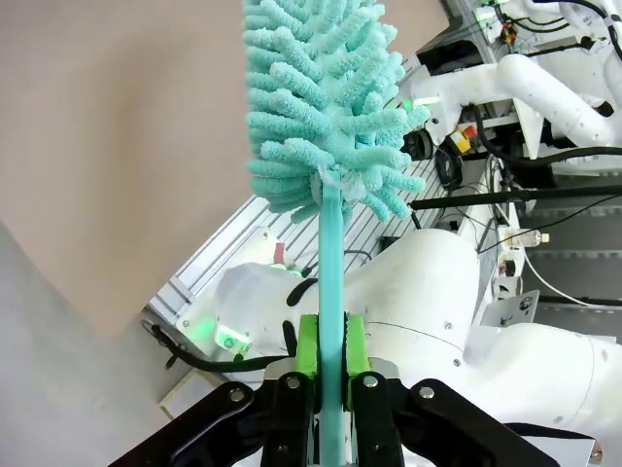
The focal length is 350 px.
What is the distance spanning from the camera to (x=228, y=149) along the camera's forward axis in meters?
0.443

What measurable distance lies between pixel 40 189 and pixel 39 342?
1.069 meters

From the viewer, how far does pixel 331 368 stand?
0.123m

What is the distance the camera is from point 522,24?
58.87 inches

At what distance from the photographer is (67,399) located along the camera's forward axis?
1.015 m

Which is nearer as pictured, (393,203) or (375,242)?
(393,203)

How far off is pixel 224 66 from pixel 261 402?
0.450m

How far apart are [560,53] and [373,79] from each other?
12.107 feet

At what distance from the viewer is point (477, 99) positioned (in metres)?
0.863

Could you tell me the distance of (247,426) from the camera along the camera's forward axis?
0.310 ft

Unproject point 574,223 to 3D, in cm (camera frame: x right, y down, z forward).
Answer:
(269.3, -16.2, 289.9)

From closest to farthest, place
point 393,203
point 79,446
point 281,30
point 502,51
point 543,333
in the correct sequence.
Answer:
point 281,30 → point 393,203 → point 543,333 → point 79,446 → point 502,51

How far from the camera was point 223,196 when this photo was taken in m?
0.439

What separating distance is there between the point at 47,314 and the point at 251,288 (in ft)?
3.264

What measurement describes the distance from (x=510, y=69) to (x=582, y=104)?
0.214m

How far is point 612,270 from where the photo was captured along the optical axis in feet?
7.569

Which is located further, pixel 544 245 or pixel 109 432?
pixel 544 245

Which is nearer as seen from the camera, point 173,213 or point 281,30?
point 281,30

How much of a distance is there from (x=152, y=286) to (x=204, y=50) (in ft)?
1.025

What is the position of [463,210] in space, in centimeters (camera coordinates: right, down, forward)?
(47.4, -8.9, 103.5)

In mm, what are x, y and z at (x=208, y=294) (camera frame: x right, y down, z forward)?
(-174, 93, 570)

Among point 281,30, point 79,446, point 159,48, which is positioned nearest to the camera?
point 281,30

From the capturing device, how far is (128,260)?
35.8 centimetres
